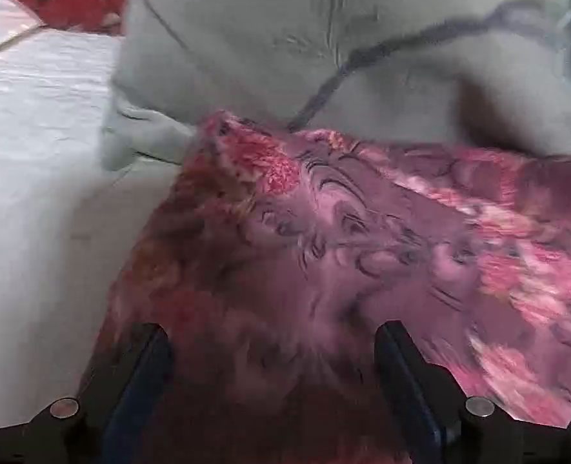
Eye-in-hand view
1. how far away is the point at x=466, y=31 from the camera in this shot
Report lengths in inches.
5.5 inches
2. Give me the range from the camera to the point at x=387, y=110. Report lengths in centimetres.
15.4 centimetres
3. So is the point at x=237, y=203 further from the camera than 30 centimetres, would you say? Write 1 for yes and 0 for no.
0
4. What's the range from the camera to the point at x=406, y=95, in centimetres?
15.1 centimetres
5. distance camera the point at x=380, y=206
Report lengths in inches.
6.5 inches
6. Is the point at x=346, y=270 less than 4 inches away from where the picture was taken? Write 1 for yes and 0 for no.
0
